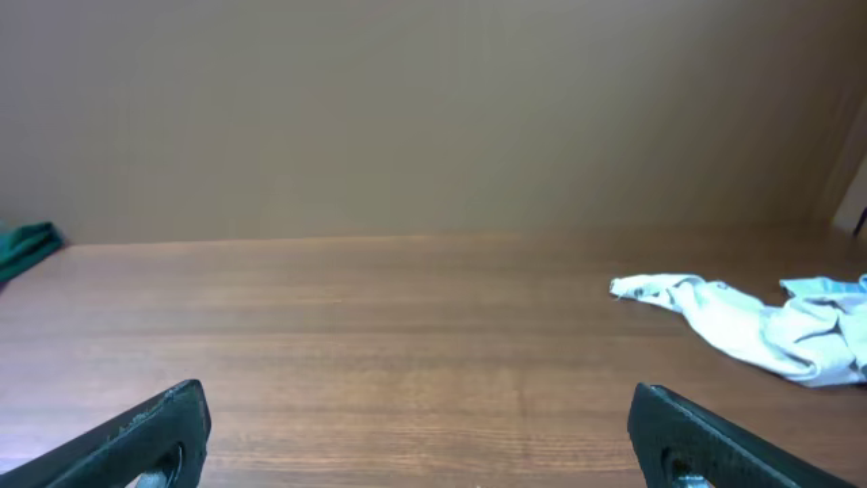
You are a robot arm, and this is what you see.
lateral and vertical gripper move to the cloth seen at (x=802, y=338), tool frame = right: 12.1 inches; down: 5.9 inches
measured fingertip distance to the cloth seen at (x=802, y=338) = 16.1 inches
